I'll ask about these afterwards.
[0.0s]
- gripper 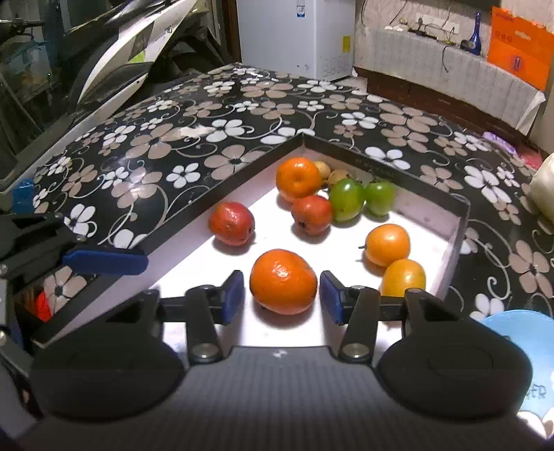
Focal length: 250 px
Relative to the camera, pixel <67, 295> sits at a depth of seventeen centimetres.
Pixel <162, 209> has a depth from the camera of twenty-four centimetres.
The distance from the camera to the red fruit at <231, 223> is eighteen centimetres.
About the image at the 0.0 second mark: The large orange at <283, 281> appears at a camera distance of fourteen centimetres.
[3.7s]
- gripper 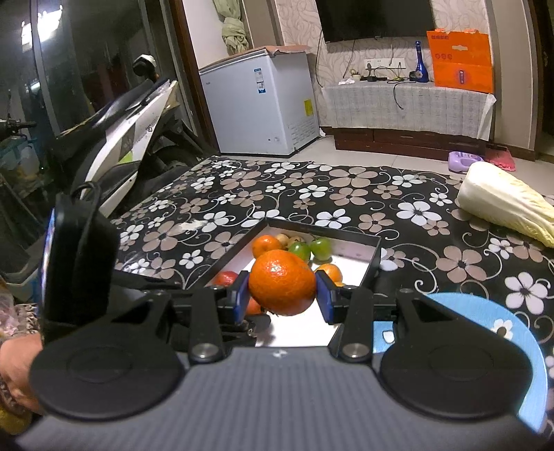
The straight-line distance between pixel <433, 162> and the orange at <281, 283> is one hundred seventy-two centimetres.
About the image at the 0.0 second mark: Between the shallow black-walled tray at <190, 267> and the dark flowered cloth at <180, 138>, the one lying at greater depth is the dark flowered cloth.
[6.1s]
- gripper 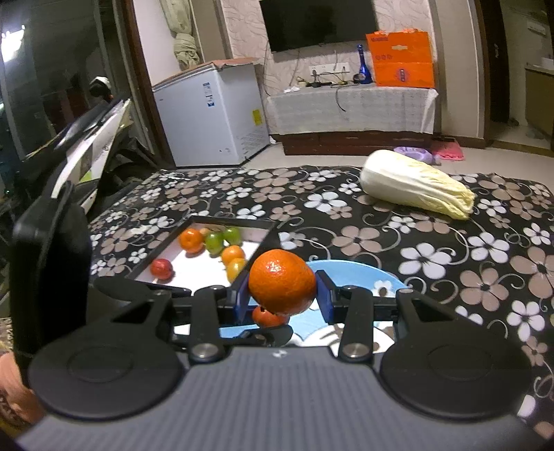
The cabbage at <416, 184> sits thirty-six centimetres from the camera.
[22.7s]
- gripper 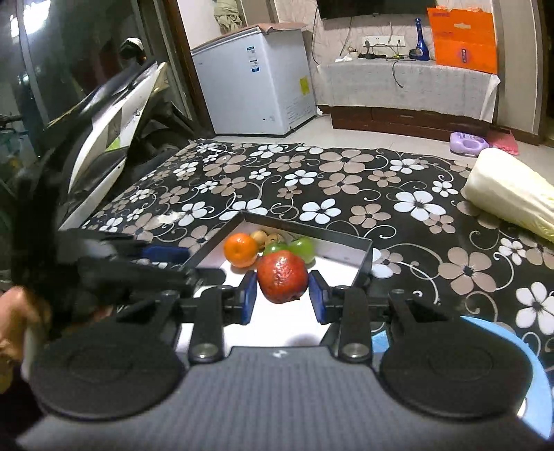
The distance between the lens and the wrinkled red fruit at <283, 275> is fourteen centimetres.
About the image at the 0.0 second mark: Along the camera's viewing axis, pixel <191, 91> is forty-nine centimetres out.
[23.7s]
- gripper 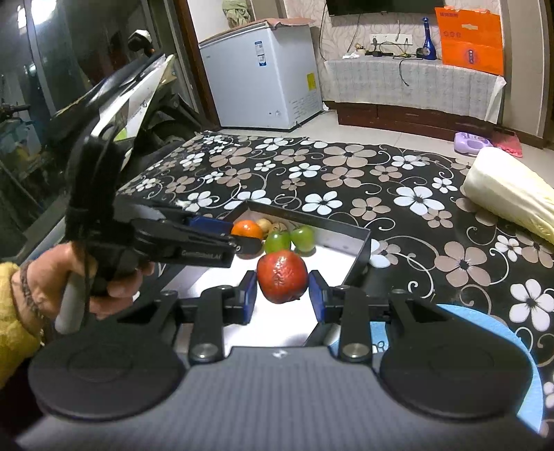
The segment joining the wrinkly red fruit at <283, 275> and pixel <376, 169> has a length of thirty-four centimetres.
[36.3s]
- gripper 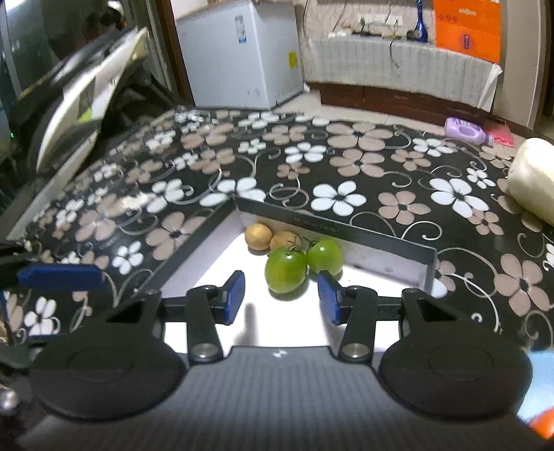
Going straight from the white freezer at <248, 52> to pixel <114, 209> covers one hundred fifty-seven centimetres.
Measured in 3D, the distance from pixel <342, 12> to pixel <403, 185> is one hundred ninety-four centimetres.
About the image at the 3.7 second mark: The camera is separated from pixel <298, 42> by one hundred ninety-five centimetres.
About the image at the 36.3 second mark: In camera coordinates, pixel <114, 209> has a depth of thirty-two centimetres.
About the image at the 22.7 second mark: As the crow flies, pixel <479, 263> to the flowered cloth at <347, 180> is twenty-five centimetres.
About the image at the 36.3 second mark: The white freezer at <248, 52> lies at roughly one hundred forty-seven centimetres from the camera.
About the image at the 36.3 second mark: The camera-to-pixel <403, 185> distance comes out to twenty-seven centimetres.
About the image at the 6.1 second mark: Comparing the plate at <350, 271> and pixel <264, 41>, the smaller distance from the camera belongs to the plate at <350, 271>.
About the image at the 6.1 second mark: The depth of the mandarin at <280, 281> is twelve centimetres.
